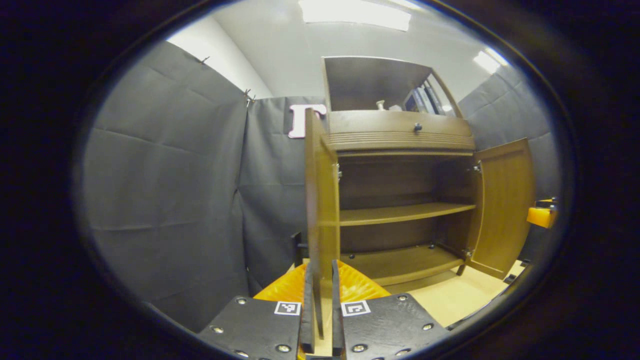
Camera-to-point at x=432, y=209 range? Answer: Estimated at 487 mm.
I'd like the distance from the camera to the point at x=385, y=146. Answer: About 464 mm from the camera.
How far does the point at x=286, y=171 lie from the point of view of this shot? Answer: 1091 mm, roughly.
